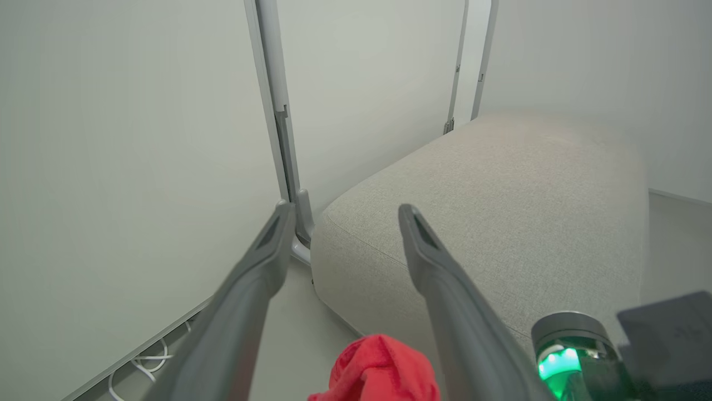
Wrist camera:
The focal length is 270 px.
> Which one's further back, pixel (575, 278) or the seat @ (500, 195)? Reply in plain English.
The seat @ (500, 195) is further away.
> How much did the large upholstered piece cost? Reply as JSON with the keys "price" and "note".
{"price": null, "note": "The photo doesn't show what it cost, so I can't tell."}
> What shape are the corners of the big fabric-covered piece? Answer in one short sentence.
Its corners are rounded.
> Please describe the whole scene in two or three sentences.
A large light grey upholstered piece stands on a pale floor, with plain whitish panels and metal posts around it. Two grey gripper fingers reach in from the bottom, with a bunched red cloth-like item between them. A device with a glowing green light is at the lower right, and some white cables lie at the lower left.
